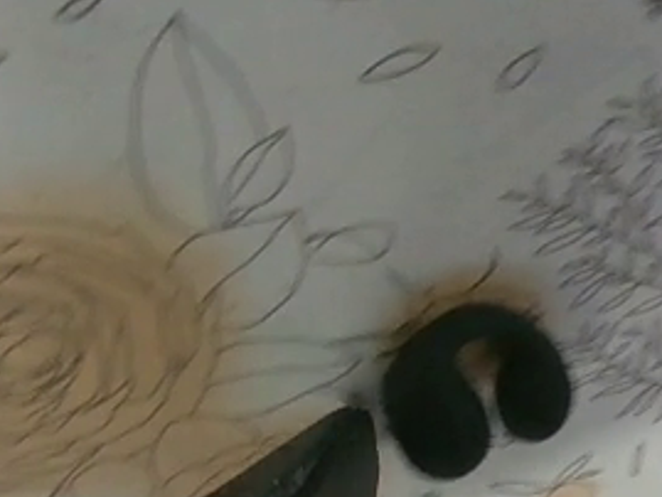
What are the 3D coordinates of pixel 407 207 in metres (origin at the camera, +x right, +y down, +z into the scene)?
(0.010, -0.005, 0.134)

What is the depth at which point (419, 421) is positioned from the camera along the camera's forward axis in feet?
0.498

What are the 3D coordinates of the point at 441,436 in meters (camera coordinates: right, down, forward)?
(0.016, 0.027, 0.153)

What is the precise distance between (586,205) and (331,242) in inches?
1.38

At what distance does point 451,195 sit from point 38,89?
4.9 cm

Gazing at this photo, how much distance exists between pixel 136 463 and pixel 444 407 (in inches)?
1.62

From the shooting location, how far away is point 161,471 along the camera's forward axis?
0.484ft

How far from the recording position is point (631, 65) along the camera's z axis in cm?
13.1

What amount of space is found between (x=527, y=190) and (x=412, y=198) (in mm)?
16

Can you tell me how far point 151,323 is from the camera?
0.442 ft

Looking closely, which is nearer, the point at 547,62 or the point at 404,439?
the point at 547,62

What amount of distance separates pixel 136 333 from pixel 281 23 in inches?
1.66

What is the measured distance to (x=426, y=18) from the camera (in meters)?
0.121

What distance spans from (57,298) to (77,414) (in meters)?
0.017

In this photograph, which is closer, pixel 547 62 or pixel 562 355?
pixel 547 62

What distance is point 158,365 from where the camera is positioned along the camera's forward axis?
0.454 ft

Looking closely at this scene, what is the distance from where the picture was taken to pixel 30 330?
5.17 inches

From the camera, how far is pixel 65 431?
0.461ft

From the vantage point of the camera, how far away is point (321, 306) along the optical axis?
139 millimetres

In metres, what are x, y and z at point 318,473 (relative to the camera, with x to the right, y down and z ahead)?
(-0.001, 0.025, 0.118)
